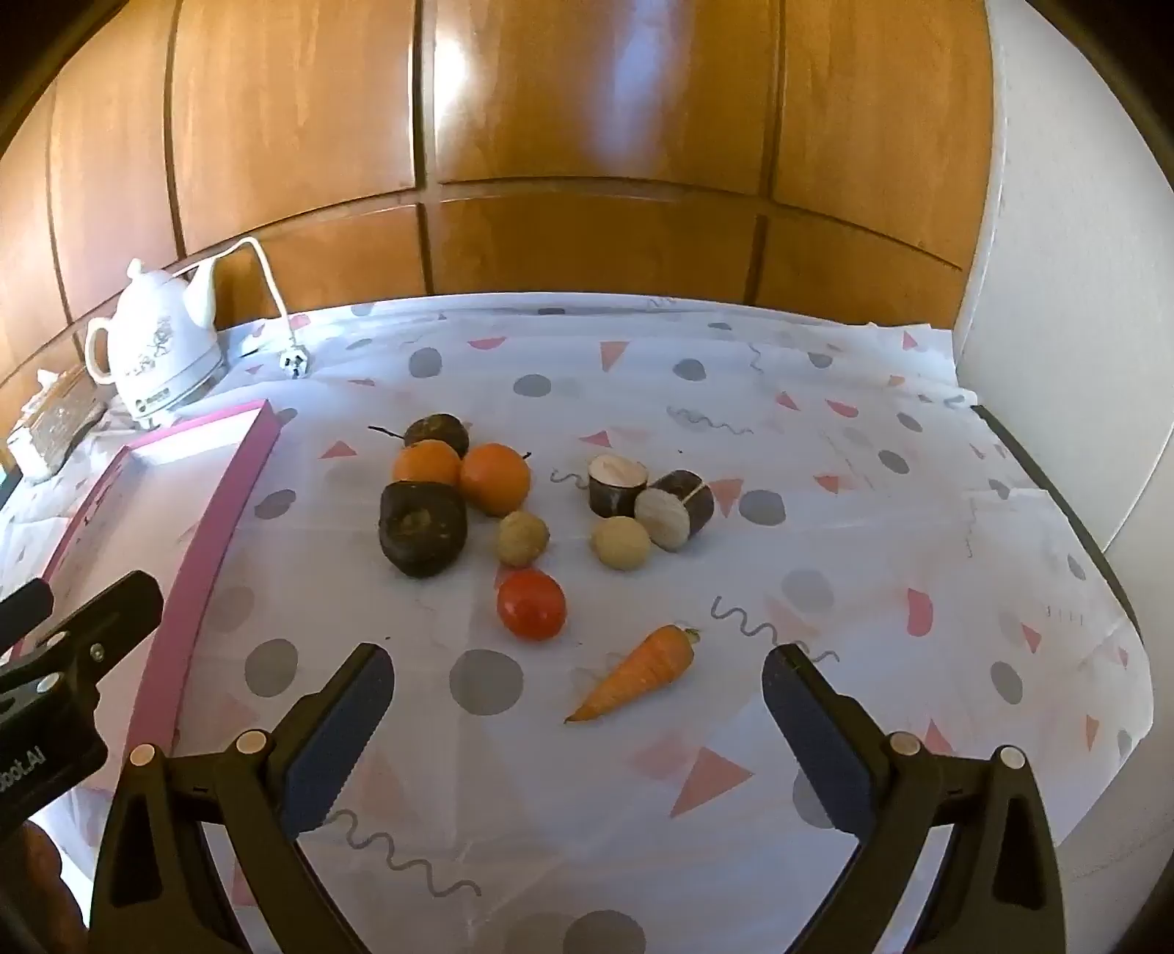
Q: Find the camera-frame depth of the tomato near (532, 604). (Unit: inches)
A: 7.2 inches
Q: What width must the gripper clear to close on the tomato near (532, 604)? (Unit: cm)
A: 2.9 centimeters
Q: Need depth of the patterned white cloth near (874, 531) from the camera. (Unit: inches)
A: 9.7 inches
